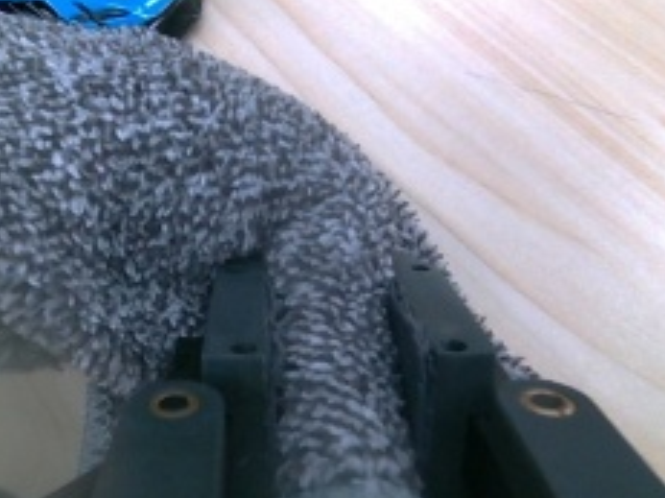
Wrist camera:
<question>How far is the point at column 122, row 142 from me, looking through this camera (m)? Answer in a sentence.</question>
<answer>The photo places the point at column 122, row 142 at a depth of 0.079 m.</answer>
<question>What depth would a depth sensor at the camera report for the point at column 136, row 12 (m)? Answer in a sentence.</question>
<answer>Relative to the camera, the point at column 136, row 12 sits at a depth of 0.143 m.</answer>
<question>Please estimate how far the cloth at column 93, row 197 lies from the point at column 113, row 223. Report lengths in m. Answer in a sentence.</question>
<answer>In the real scene, the cloth at column 93, row 197 and the point at column 113, row 223 are separated by 0.004 m, point to point.</answer>
